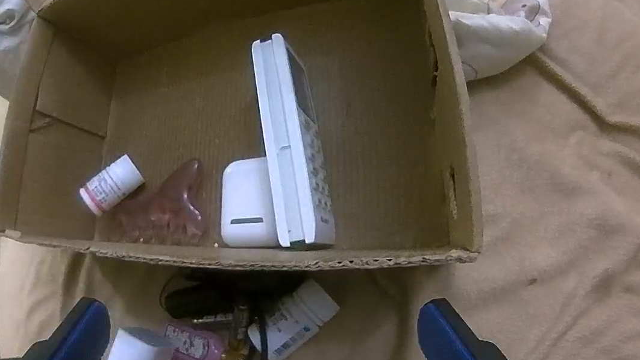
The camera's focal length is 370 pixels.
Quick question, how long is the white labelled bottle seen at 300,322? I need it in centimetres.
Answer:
4 cm
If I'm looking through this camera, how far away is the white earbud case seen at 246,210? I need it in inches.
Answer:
9 in
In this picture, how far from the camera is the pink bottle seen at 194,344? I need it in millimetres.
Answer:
210 mm
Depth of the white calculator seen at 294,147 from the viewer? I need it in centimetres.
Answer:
19 cm
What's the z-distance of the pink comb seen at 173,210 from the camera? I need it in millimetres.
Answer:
252 mm
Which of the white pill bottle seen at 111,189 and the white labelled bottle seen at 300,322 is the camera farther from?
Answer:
the white pill bottle
